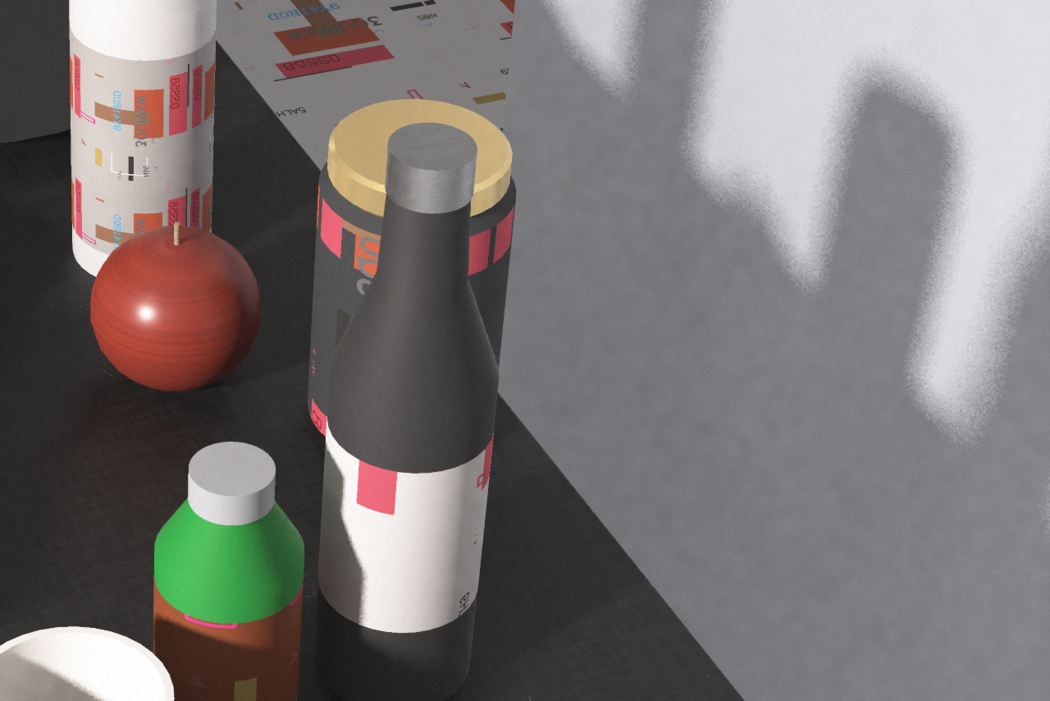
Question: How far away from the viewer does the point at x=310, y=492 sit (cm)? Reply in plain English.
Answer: Looks like 111.7 centimetres.

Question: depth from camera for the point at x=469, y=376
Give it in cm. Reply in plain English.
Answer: 94.0 centimetres, roughly.

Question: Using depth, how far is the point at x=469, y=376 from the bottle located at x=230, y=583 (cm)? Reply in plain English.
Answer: I get 10.9 centimetres.

